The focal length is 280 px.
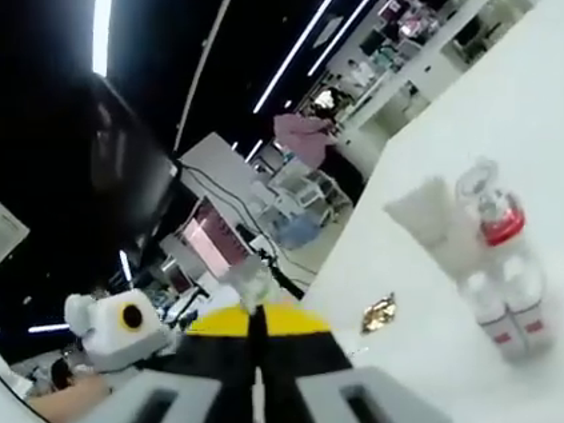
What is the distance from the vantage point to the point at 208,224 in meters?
0.801

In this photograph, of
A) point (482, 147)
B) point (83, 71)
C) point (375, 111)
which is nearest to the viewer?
point (482, 147)

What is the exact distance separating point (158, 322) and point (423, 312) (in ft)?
1.054

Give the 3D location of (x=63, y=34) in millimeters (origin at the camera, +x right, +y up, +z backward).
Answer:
(-1510, 1195, -1188)

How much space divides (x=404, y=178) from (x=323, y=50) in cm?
523.8

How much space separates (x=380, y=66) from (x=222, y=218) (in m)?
4.703

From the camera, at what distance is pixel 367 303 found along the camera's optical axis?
1.519 ft

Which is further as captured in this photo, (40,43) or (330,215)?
(330,215)

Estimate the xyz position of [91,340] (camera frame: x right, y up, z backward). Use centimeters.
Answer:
(-16.5, -12.2, -18.7)

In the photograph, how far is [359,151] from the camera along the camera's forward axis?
2729 millimetres

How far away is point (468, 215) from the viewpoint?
0.173 meters

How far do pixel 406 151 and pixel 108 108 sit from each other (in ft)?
3.024

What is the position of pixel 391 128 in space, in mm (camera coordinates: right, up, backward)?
(1271, 914, -2938)

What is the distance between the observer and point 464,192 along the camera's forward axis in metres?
0.168

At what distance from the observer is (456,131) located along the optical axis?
0.608 m

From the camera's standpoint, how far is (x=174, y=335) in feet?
0.808

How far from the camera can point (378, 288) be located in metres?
0.471

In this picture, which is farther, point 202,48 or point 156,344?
point 202,48

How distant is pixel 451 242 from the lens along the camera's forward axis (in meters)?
0.187

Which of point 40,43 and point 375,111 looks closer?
point 40,43

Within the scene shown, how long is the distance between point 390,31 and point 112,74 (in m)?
4.277

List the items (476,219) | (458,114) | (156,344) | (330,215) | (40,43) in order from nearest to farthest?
(476,219), (156,344), (458,114), (40,43), (330,215)

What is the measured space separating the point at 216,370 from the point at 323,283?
0.645 meters
